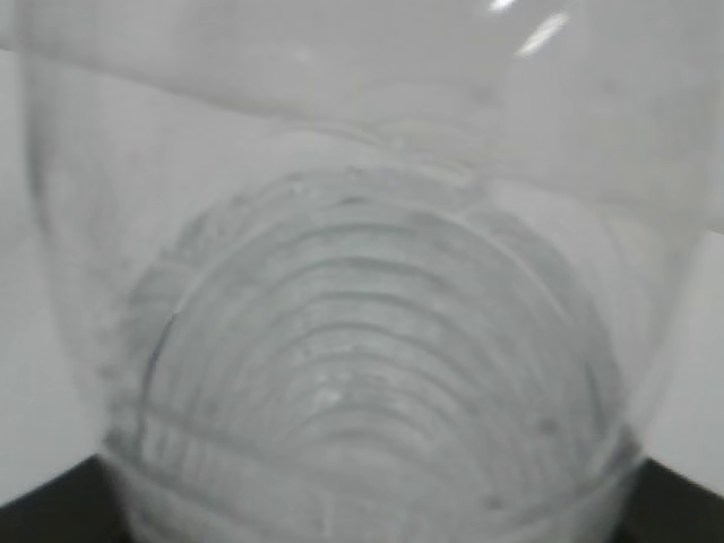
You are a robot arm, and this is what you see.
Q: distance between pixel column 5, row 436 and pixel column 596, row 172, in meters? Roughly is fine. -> 0.40 m
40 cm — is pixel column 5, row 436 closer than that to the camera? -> yes
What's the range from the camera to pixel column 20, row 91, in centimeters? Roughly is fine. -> 51 cm
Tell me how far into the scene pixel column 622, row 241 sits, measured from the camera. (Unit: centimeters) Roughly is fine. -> 39 cm
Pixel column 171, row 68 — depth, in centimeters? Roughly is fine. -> 51 cm
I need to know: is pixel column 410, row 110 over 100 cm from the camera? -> no
